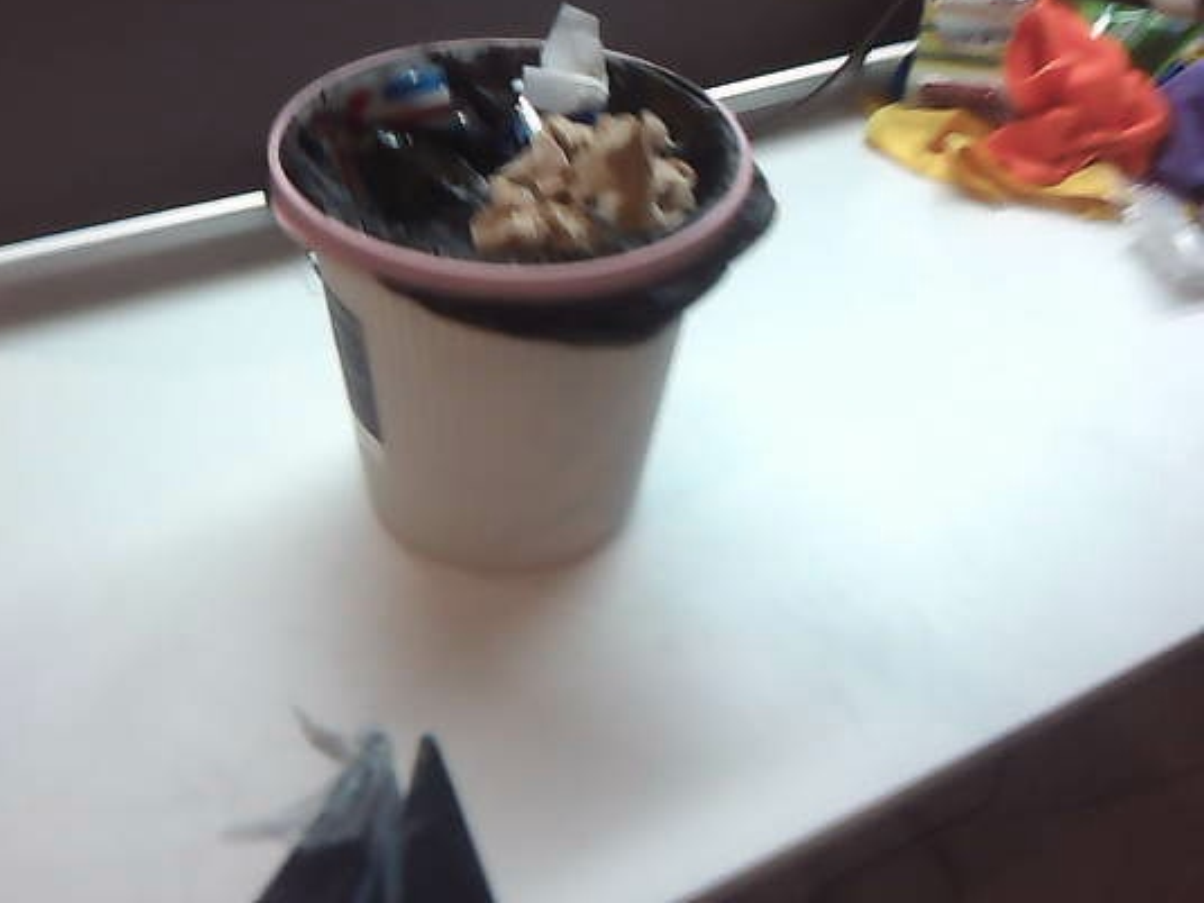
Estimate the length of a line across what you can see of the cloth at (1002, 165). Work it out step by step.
True span ≈ 24.8 cm
Edges: (870, 117), (1119, 209)
Apparent span = √((1119 − 870)² + (209 − 117)²) = 265 px
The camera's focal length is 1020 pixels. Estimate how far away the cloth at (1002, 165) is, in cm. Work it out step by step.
Distance from the camera = focal length × true span / apparent span = 1020 × 24.8 / 265 = 95.5 cm
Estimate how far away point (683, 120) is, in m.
0.575
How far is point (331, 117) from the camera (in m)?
0.549
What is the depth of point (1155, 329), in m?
0.840
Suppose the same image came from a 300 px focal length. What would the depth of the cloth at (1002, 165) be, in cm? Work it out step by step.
Distance from the camera = focal length × true span / apparent span = 300 × 24.8 / 265 = 28.1 cm
